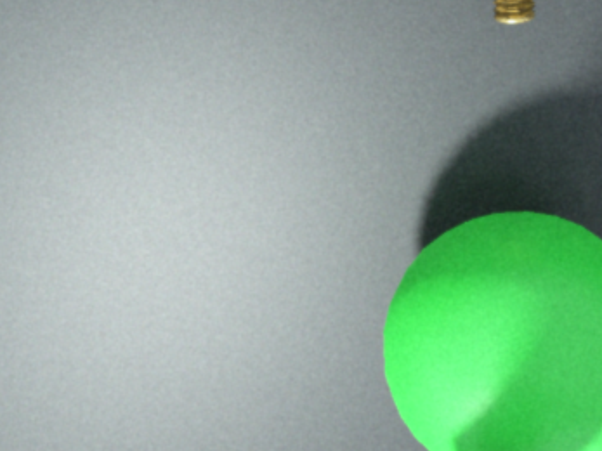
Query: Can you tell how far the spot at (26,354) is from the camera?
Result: 0.159m
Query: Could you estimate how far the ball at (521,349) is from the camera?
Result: 0.109m
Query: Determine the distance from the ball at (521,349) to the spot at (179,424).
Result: 0.077m
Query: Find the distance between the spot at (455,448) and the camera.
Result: 0.117m
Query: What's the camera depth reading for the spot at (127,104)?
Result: 0.136m
